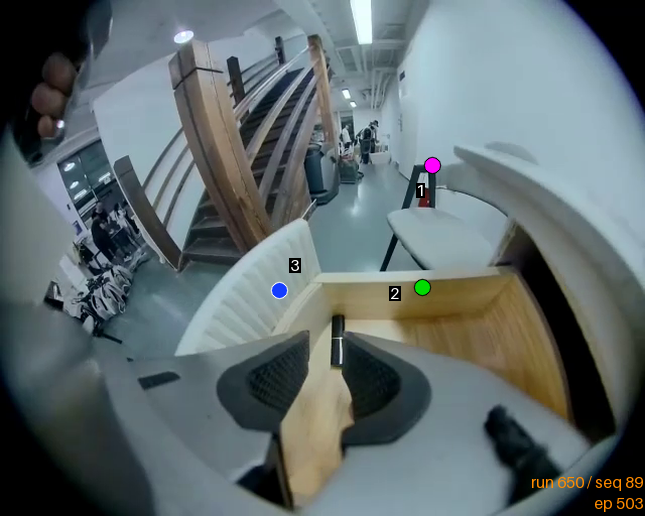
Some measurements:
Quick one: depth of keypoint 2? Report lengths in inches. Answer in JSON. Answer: {"value_in": 6.4}
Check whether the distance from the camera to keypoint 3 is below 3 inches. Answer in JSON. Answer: {"value": false}
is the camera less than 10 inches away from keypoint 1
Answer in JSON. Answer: {"value": false}
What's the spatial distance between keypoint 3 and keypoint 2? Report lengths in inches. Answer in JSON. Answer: {"value_in": 6.4}
